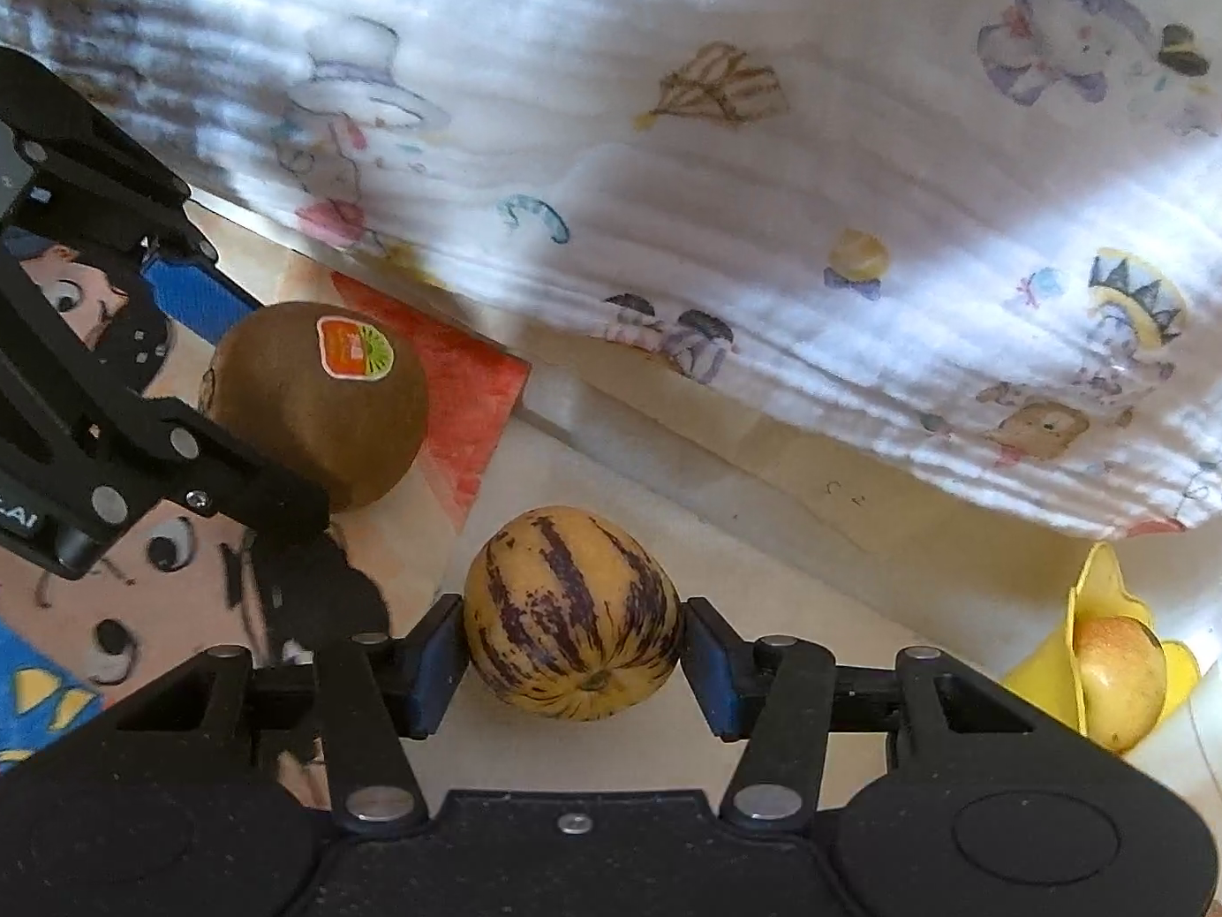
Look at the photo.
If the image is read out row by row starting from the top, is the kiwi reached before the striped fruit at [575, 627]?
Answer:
Yes.
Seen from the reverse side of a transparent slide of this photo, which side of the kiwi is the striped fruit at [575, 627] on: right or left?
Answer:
Left.
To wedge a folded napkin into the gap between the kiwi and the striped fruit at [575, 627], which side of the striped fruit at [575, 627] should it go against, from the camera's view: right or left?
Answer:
Left.
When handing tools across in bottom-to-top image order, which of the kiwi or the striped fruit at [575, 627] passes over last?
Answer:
The kiwi.
